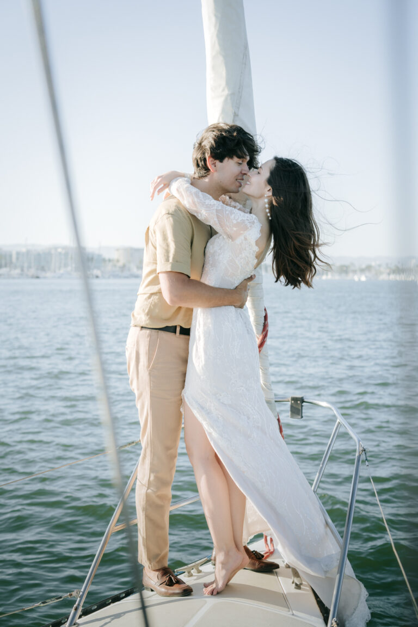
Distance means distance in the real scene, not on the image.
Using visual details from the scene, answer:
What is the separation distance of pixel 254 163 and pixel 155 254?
57 cm

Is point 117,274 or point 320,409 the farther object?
point 117,274

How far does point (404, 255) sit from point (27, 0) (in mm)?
678

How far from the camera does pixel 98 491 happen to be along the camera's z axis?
5.77 m

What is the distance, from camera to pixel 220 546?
2066 mm

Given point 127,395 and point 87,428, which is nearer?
point 87,428

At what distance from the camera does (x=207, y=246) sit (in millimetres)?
2184

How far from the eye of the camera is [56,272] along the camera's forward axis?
45.4 metres

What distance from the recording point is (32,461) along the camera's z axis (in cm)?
721

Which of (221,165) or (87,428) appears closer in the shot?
(221,165)

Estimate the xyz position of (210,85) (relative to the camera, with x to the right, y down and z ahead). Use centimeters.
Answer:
(1, -98, 236)

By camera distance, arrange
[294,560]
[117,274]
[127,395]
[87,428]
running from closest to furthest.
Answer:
[294,560], [87,428], [127,395], [117,274]

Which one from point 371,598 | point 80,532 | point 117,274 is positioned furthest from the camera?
point 117,274

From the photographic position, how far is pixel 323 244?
7.31 feet

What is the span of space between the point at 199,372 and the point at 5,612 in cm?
228

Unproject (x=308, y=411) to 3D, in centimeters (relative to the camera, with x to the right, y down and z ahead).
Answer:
(169, 166, 933)

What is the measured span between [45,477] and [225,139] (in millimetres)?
5220

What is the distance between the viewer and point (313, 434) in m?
7.97

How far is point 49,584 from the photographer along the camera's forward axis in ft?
12.2

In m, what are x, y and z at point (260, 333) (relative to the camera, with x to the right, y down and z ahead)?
(0.22, 0.09, 2.40)

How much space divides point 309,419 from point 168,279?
729 centimetres

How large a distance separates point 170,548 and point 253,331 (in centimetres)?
288

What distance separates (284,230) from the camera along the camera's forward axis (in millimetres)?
2182
